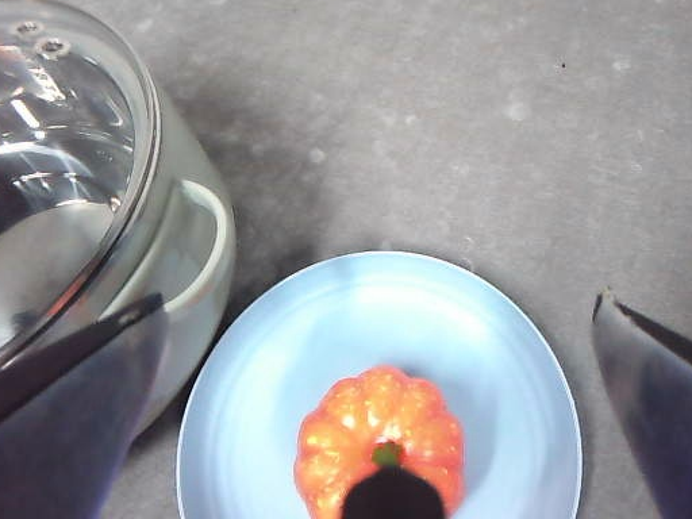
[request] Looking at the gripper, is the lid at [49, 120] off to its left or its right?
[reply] left
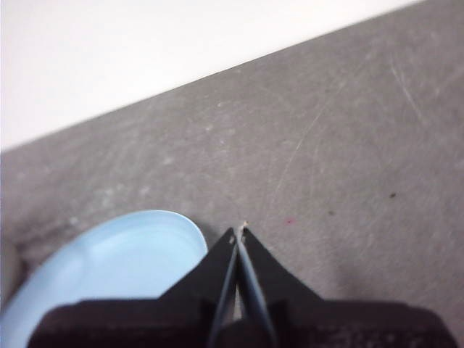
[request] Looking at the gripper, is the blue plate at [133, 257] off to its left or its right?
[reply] left
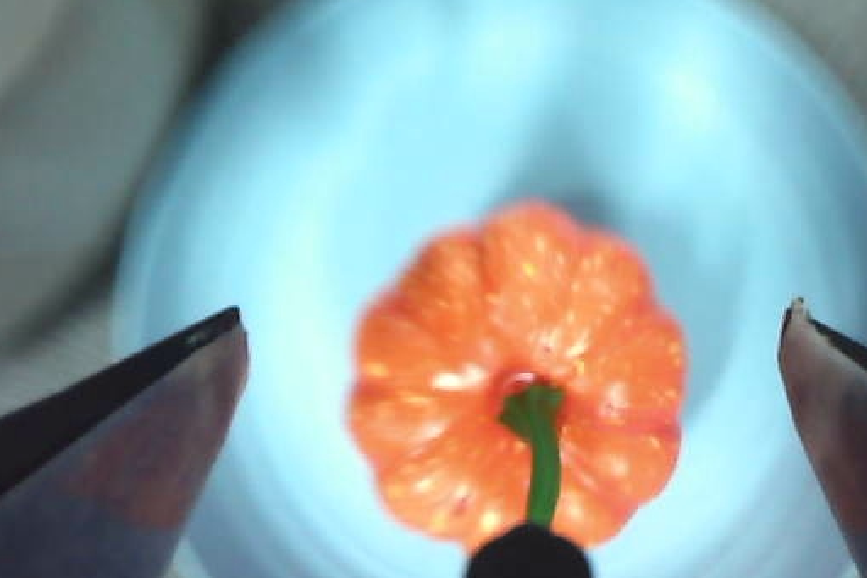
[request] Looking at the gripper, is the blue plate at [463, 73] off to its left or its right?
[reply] left
